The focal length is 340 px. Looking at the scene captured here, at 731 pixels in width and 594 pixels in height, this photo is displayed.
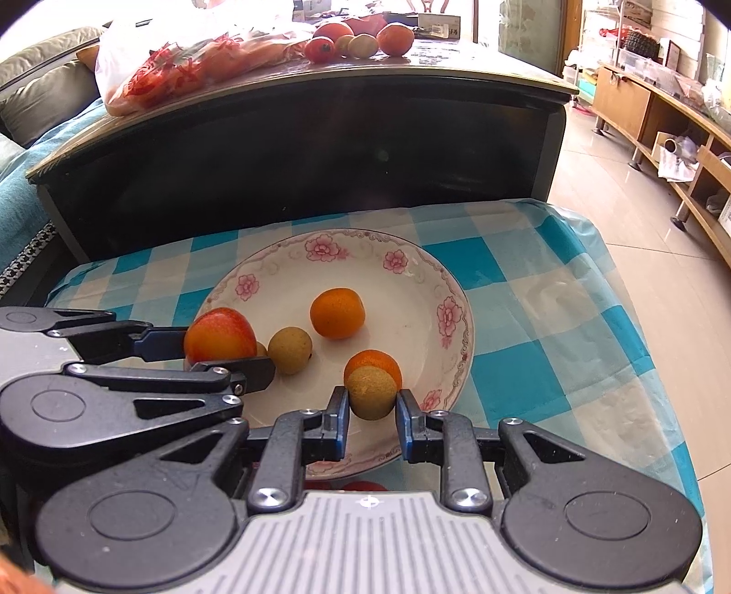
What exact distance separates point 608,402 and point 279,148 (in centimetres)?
30.9

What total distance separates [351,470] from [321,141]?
9.57 inches

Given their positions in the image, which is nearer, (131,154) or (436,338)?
(436,338)

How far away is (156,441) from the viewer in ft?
0.247

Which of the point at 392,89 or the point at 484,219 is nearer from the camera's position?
the point at 392,89

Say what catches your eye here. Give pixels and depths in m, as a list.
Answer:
- small brown longan (371, 391): 0.132 m
- loose longan (289, 350): 0.193 m
- dark table (319, 136): 0.250 m

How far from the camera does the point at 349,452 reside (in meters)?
0.162

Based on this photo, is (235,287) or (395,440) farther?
(235,287)

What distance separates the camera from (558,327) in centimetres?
20.8

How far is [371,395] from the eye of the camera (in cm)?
13.2

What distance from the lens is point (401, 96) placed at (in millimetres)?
222

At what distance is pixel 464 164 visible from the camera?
27.2cm

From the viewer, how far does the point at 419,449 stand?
0.095m

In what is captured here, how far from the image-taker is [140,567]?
0.108 ft

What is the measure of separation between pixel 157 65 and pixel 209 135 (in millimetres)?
102

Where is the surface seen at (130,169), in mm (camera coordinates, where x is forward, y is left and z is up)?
(253, 234, 149)

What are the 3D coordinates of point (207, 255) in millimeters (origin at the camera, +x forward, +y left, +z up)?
(293, 151, 61)

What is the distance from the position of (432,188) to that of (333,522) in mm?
295
